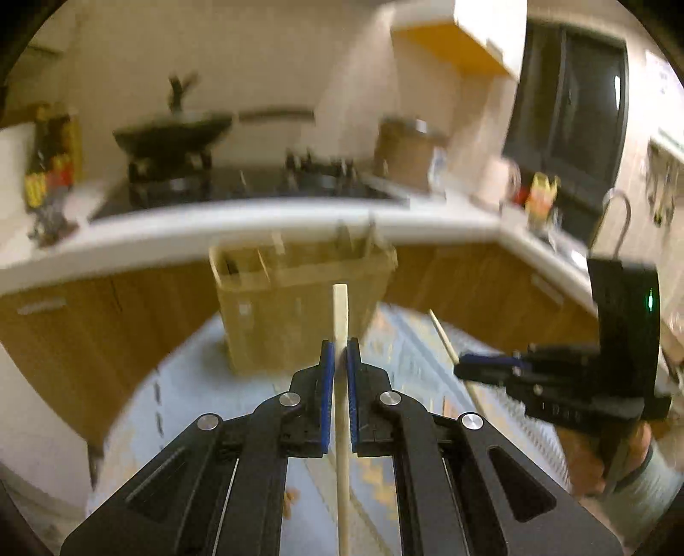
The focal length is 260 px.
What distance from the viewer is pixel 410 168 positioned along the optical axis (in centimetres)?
79.0

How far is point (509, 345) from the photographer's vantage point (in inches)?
31.73

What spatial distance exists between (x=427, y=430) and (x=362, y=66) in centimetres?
115.6

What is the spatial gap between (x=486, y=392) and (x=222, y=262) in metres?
0.377

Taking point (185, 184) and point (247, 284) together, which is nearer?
point (247, 284)

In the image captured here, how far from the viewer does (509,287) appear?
78.8 centimetres

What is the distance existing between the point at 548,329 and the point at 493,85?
1174 mm

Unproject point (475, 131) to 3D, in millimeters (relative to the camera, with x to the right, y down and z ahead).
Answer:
(676, -768, 1049)

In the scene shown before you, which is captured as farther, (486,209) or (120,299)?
(486,209)

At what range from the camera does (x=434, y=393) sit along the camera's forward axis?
30.7cm

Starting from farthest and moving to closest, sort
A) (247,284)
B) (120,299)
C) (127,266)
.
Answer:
(120,299), (127,266), (247,284)

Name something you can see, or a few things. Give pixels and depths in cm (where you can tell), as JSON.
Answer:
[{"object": "black wok", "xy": [171, 133], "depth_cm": 36.8}, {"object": "white kitchen counter", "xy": [257, 223], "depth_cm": 37.5}, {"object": "pale wooden chopstick", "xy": [341, 317], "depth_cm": 12.8}, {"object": "tan slotted utensil holder", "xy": [299, 300], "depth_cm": 23.7}, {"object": "sink tap", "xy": [627, 222]}, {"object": "brown pot", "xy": [406, 150], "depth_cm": 76.1}]

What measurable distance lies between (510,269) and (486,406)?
2.131 feet

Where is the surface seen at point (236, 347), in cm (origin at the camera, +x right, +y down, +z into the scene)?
(-10.6, 6.4, 24.5)

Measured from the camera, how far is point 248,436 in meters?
0.060

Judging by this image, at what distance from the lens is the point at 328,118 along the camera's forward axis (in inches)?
34.39

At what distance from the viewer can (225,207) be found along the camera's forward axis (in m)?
0.400

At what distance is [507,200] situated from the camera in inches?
36.18
